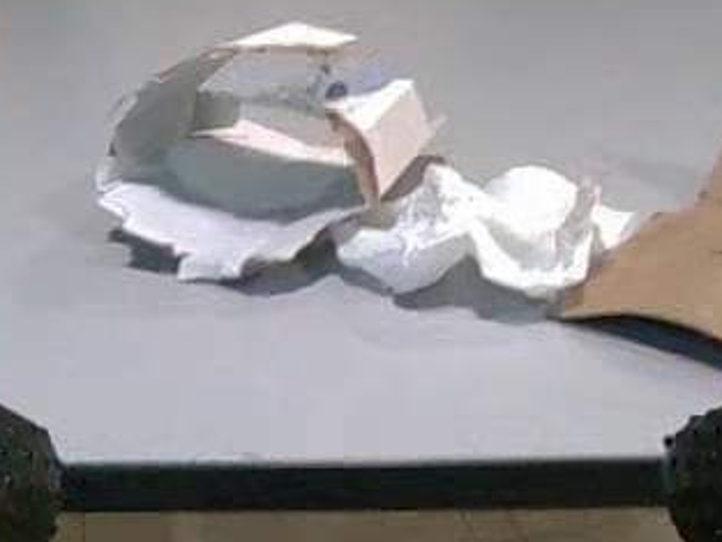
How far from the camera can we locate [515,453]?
0.730ft

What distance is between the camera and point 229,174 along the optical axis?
1.085 ft

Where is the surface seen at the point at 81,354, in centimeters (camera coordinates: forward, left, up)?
(25.7, 7.8, -2.3)

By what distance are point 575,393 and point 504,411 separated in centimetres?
2.0

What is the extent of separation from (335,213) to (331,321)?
0.048m

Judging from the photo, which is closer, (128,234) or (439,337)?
(439,337)

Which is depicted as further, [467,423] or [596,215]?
[596,215]

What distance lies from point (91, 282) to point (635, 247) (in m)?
0.168

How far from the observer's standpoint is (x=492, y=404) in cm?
23.3

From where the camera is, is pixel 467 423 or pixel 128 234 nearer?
pixel 467 423

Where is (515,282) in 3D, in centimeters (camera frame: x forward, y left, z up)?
(26.5, -4.3, -0.4)

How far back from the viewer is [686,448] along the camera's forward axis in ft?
0.332

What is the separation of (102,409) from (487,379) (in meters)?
0.099

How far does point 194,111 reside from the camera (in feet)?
1.062

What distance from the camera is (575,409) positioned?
231 mm

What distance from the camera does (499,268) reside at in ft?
0.872

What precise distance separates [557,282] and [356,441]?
0.080 metres

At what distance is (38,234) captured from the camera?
0.324 meters

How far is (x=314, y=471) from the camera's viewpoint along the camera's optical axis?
0.724 ft

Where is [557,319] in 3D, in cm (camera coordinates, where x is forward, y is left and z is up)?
(26.6, -5.5, -1.4)

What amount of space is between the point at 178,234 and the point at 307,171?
49mm
